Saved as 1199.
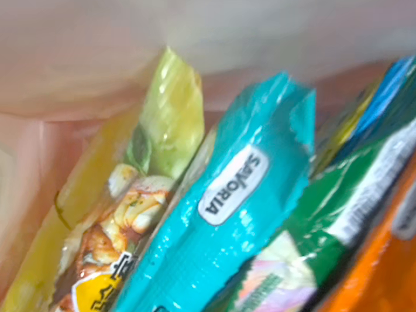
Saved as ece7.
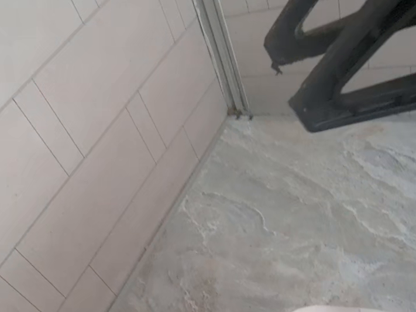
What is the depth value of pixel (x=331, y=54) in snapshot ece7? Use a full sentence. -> Measured from the camera, pixel (x=331, y=54) in snapshot ece7 is 6.4 in away.
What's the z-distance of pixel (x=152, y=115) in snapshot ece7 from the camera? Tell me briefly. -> The depth of pixel (x=152, y=115) in snapshot ece7 is 27.6 in.
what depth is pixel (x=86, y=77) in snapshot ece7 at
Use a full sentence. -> The distance from the camera to pixel (x=86, y=77) in snapshot ece7 comes out to 22.5 in.
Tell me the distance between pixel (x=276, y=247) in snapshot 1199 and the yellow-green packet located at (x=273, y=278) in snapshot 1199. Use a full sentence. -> The Euclidean distance from pixel (x=276, y=247) in snapshot 1199 to the yellow-green packet located at (x=273, y=278) in snapshot 1199 measures 0.4 in.
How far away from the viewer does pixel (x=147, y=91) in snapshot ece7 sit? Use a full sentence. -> The camera is separated from pixel (x=147, y=91) in snapshot ece7 by 27.0 in.
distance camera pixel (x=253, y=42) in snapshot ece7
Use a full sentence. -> From where the picture was taken, pixel (x=253, y=42) in snapshot ece7 is about 31.1 in away.
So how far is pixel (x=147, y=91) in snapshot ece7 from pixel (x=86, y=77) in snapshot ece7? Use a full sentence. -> The direct distance between pixel (x=147, y=91) in snapshot ece7 and pixel (x=86, y=77) in snapshot ece7 works out to 5.3 in.
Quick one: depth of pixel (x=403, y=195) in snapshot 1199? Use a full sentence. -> As far as I can tell, pixel (x=403, y=195) in snapshot 1199 is 4.8 in from the camera.
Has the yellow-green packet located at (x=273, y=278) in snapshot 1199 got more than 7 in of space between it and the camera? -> No.
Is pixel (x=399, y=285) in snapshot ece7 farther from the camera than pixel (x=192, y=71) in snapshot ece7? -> No.
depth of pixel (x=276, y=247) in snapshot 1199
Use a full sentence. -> Looking through the camera, pixel (x=276, y=247) in snapshot 1199 is about 4.9 in away.
